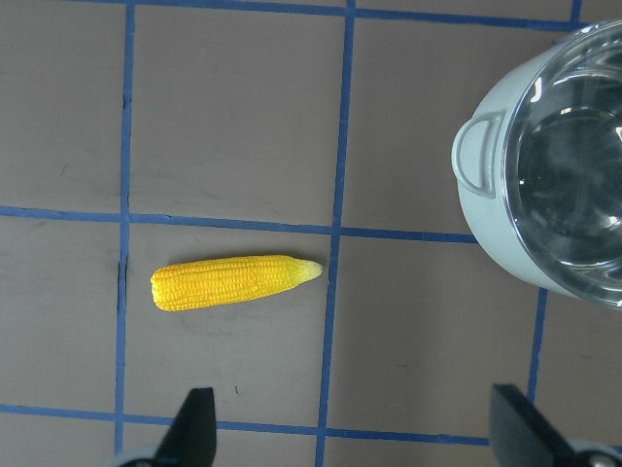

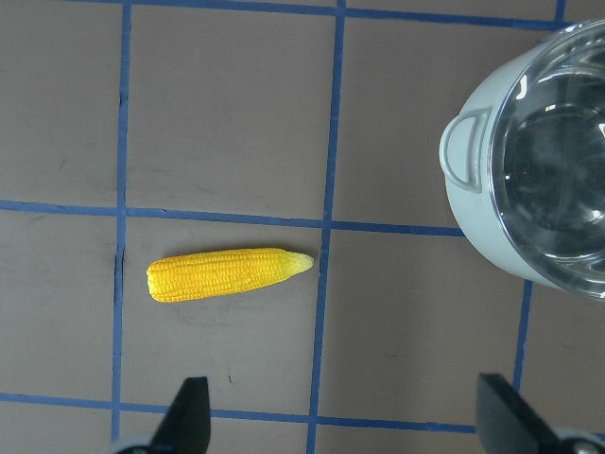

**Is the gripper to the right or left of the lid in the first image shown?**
left

